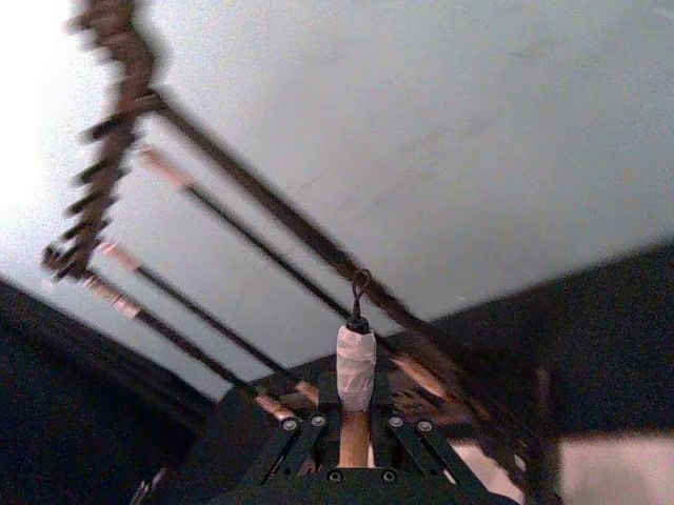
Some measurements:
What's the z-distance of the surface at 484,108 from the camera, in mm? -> 300 millimeters.
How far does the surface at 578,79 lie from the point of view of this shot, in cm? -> 26.6 centimeters.
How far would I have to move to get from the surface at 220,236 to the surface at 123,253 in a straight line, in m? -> 0.244 meters.
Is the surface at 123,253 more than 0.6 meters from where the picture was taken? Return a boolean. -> False
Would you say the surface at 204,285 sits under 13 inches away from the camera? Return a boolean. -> False
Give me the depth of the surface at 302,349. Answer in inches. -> 27.1 inches.
